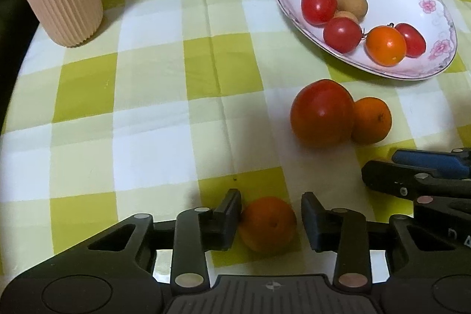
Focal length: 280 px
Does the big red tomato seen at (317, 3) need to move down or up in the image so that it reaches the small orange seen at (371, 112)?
down

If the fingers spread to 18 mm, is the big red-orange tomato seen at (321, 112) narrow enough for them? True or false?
false

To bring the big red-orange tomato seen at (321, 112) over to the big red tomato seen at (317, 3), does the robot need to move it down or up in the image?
up

